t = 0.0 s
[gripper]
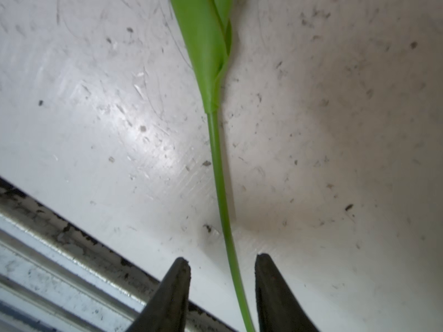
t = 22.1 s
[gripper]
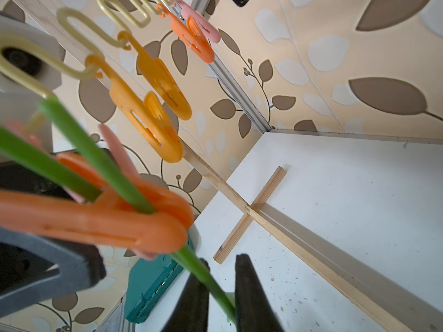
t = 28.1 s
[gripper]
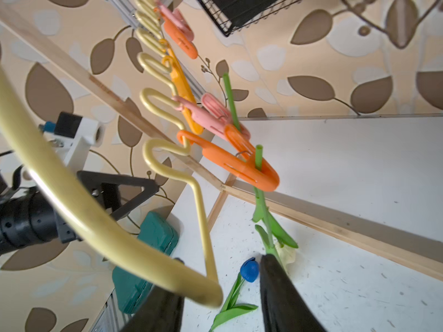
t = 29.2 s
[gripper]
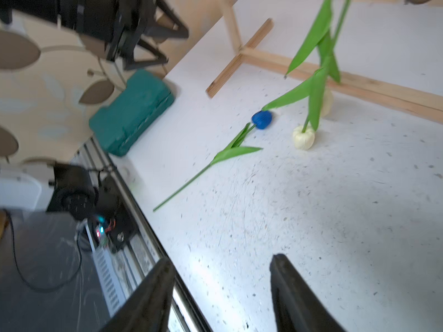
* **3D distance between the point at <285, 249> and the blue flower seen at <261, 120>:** 0.228 m
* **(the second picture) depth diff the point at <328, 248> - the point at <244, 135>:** -0.423 m
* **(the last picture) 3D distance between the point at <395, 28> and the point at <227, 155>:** 0.426 m
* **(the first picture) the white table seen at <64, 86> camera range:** 0.086 m
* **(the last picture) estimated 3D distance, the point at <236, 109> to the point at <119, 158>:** 0.368 m
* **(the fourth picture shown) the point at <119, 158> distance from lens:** 0.547 m
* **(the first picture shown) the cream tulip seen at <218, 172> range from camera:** 0.099 m
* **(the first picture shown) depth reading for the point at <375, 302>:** 0.137 m
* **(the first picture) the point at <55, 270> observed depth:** 0.118 m
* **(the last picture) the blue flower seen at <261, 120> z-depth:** 0.379 m
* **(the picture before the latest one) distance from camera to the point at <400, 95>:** 0.337 m
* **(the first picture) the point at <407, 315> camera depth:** 0.143 m
